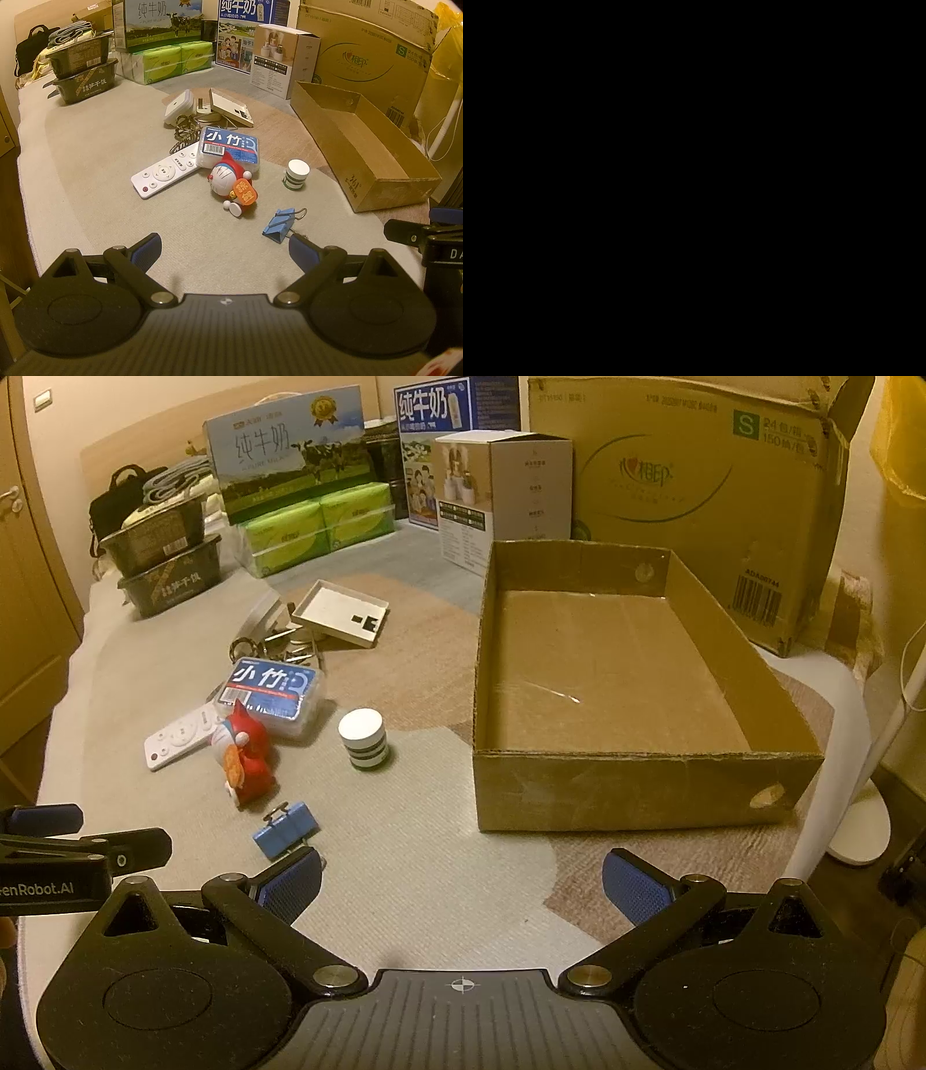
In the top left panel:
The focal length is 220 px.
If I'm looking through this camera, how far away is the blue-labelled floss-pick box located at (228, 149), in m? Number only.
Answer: 0.283
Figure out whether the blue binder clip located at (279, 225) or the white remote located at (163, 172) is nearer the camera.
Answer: blue binder clip
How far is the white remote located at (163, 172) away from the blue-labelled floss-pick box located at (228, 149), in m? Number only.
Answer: 0.092
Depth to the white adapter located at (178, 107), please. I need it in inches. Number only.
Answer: 13.9
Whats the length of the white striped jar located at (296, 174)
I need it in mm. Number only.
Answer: 44
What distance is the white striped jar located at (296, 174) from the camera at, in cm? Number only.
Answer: 27.2
